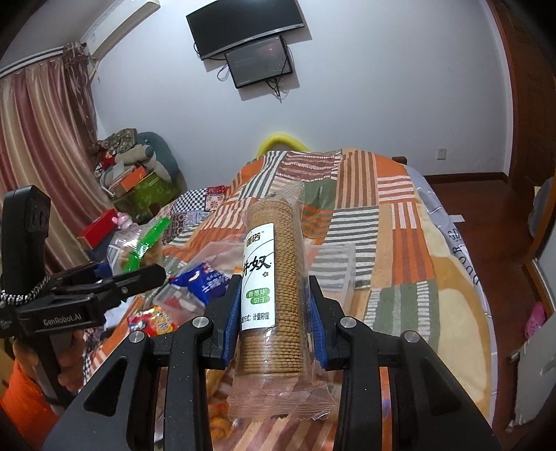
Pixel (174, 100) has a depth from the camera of 1356 mm.
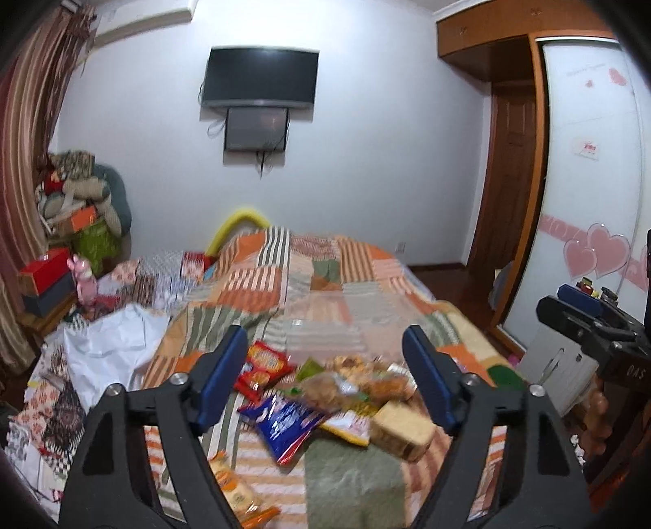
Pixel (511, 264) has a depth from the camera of 1591 mm.
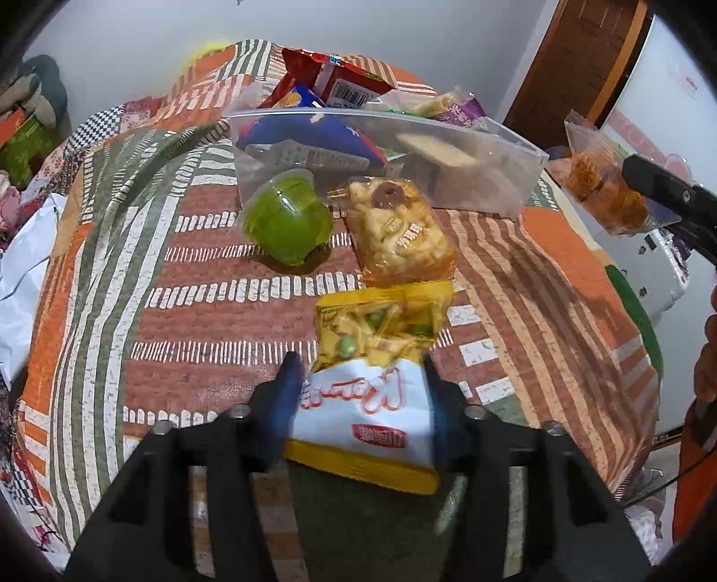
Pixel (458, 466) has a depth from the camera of 62 mm.
